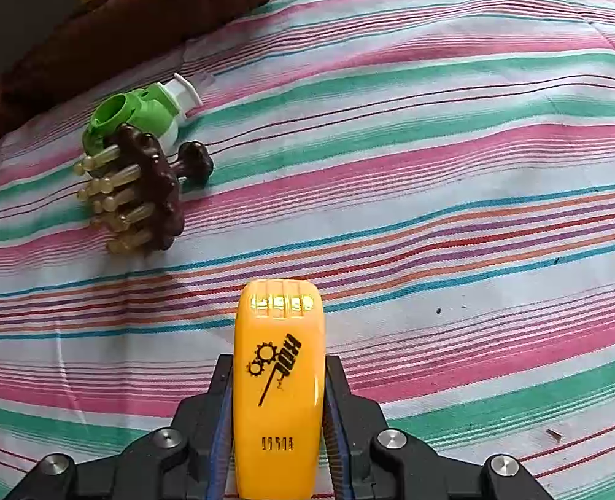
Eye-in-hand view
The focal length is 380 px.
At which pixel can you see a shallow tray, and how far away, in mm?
Can't see any shallow tray.
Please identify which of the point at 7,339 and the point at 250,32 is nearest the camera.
The point at 7,339.
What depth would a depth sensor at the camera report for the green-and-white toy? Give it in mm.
189 millimeters.
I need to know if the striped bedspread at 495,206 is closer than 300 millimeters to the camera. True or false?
True.
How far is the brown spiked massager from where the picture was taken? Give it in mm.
150 millimeters.
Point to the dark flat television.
Dark flat television not visible.
